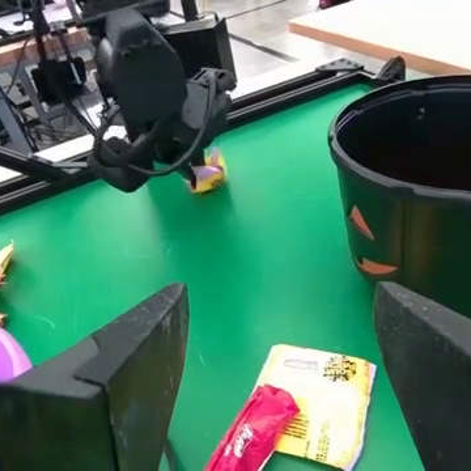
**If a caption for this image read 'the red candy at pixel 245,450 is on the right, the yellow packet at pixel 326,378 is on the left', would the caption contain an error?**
yes

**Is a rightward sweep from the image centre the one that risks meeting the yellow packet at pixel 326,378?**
yes

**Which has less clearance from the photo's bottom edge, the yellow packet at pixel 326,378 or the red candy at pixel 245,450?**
the red candy

